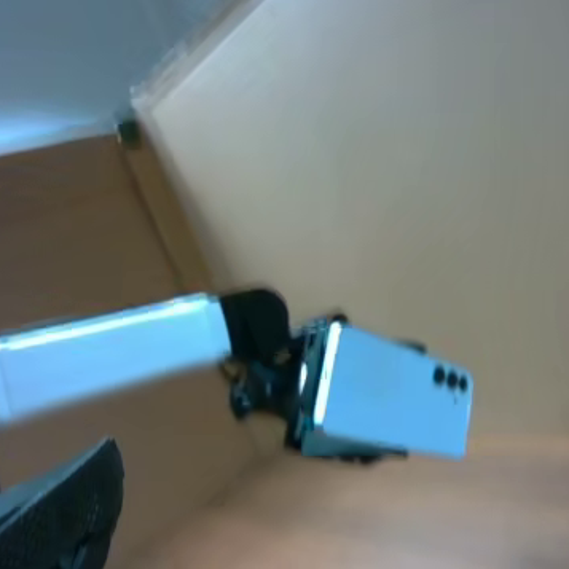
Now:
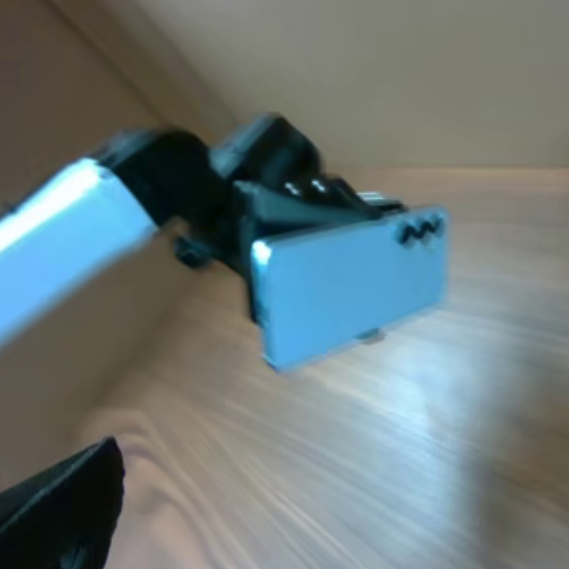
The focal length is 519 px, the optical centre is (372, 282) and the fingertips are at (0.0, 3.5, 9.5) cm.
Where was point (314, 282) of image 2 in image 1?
[365, 370]
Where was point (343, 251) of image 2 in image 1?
[389, 358]
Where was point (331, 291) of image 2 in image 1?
[375, 385]
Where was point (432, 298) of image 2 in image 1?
[457, 446]
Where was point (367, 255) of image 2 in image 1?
[409, 376]
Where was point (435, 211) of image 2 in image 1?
[464, 371]
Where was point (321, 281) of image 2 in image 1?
[369, 372]
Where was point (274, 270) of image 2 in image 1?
[341, 341]
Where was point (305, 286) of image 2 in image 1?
[360, 372]
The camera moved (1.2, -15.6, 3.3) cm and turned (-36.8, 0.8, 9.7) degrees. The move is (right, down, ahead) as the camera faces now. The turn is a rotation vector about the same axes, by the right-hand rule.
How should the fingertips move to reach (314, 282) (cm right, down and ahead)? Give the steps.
Same point in image 1: (365, 370)
Lens distortion: small
Without the rotation = (365, 370) rotated by (36.8, -0.8, -9.7) degrees = (342, 18)
Parallax in y = 18 − 282 = -264 px
Pixels from centre = 18 − 282 = -264 px
Depth = (focal length × move down − pixels from centre × move ahead) / parallax = (519 × (-15.6) − (-264) × 3.3) / (-264) = (-8096.4 − (-871.2)) / (-264) = -7225.2 / (-264) = 27.4 cm
Right of the camera = (x − centre x) × depth / focal length = (314 − 372) × 27.4 / 519 = -3.1 cm
Down from the camera = (y − centre y) × depth / focal length = (282 − 282) × 27.4 / 519 = 0.0 cm
From the fingertips = (right, down, depth) − fingertips = (-3.1, 0.0, 27.4) − (0.0, 3.5, 9.5) = (-3.1, -3.5, 17.9) cm
Would closing now pinch that exact spot? no
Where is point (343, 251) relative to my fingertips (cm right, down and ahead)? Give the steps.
Same point in image 1: (389, 358)
Lens distortion: small
Without the rotation = (389, 358) rotated by (36.8, -0.8, -9.7) degrees = (366, -2)
Parallax in y = -2 − 251 = -253 px
Pixels from centre = -2 − 282 = -284 px
Depth = (focal length × move down − pixels from centre × move ahead) / parallax = (519 × (-15.6) − (-284) × 3.3) / (-253) = (-8096.4 − (-937.2)) / (-253) = -7159.2 / (-253) = 28.3 cm
Right of the camera = (x − centre x) × depth / focal length = (343 − 372) × 28.3 / 519 = -1.6 cm
Down from the camera = (y − centre y) × depth / focal length = (251 − 282) × 28.3 / 519 = -1.7 cm
From the fingertips = (right, down, depth) − fingertips = (-1.6, -1.7, 28.3) − (0.0, 3.5, 9.5) = (-1.6, -5.2, 18.8) cm
Would closing now pinch that exact spot? no
